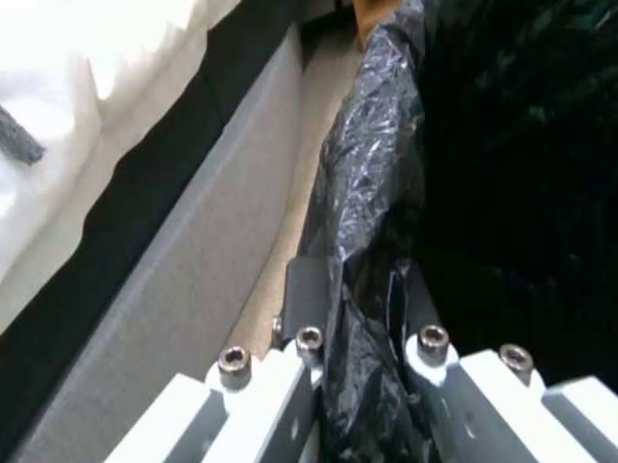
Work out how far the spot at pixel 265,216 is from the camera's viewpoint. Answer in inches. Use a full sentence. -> In this image, the depth of the spot at pixel 265,216 is roughly 27.6 inches.
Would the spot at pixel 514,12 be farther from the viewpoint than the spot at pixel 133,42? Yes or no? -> no
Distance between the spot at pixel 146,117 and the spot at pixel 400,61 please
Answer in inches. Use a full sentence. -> From the spot at pixel 146,117 to the spot at pixel 400,61 it is 16.1 inches.
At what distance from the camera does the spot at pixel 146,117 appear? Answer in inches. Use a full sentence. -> In this image, the depth of the spot at pixel 146,117 is roughly 18.0 inches.
